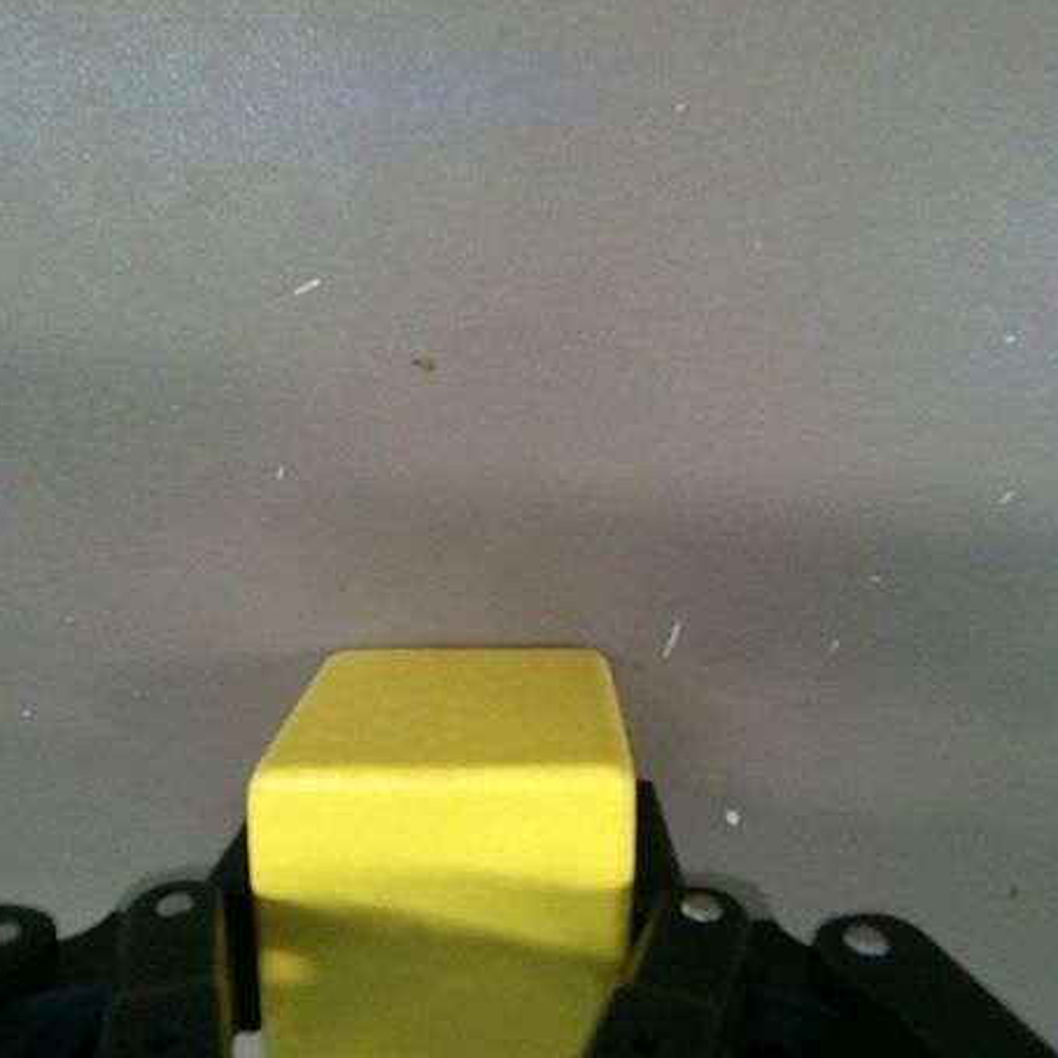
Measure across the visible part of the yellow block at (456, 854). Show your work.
Physical size ≈ 4.9 cm
Edges: (250, 854), (632, 854)
Apparent size = 632 - 250 = 382 px
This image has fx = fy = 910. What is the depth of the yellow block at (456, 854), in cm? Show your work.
Depth = focal length · physical size / apparent size = 910 · 4.9 / 382 = 11.7 cm
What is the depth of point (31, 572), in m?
0.159
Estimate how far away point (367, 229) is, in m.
0.147
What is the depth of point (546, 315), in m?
0.149
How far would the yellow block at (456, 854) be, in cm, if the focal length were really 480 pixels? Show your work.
Depth = focal length · physical size / apparent size = 480 · 4.9 / 382 = 6.2 cm
